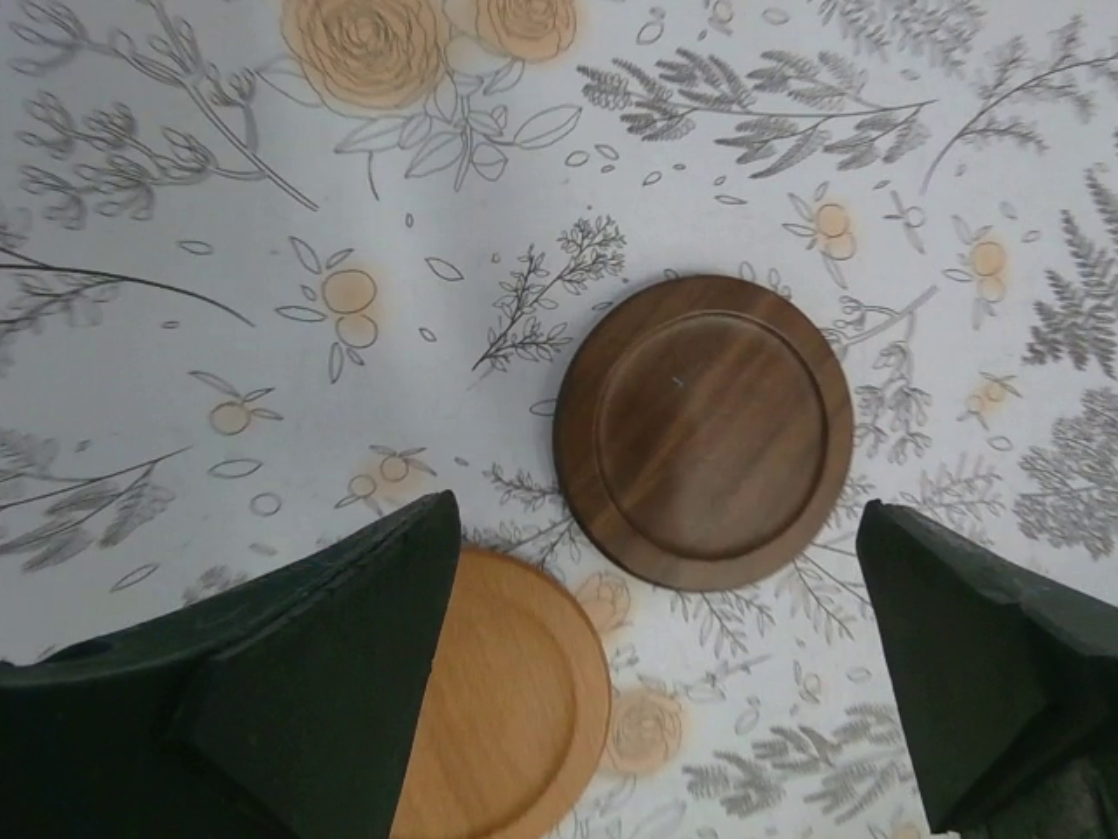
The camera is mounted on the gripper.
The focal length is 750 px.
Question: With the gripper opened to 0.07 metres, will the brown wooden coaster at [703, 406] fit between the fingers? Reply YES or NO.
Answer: NO

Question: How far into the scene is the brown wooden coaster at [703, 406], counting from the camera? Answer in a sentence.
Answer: The camera sees the brown wooden coaster at [703, 406] at a depth of 0.213 metres.

